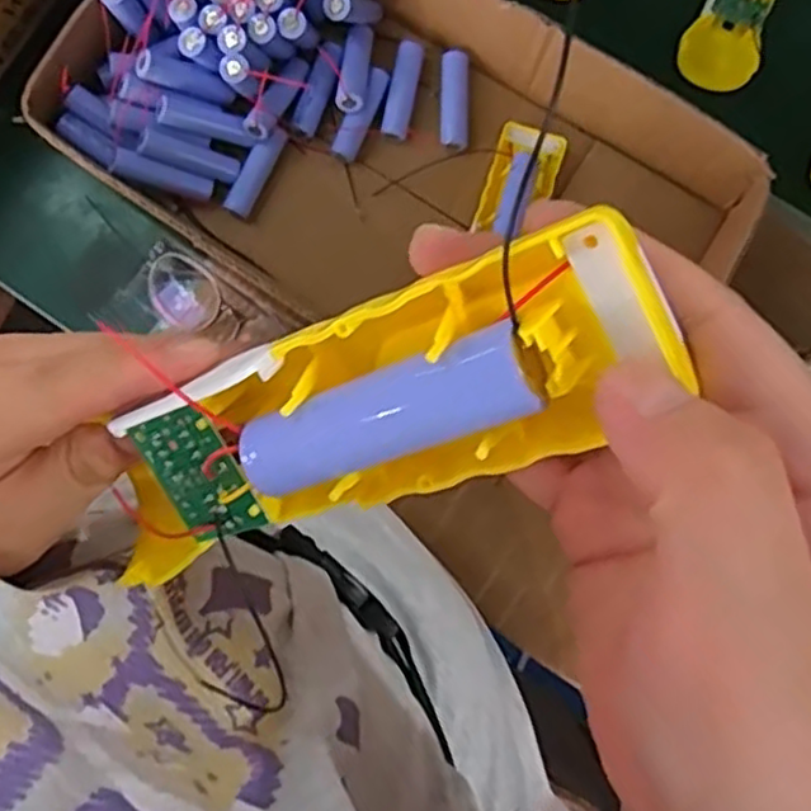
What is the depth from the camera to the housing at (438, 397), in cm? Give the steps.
Opposite edges: (126, 568), (684, 334)
Actual size across the line of sight ≈ 13.0 cm
Apparent size = sqrt((684 - 126)^2 + (568 - 334)^2) = 605 px
Focal length ≈ 820 px
Distance = focal length * actual size / apparent size = 820 * 13.0 / 605 = 17.6 cm
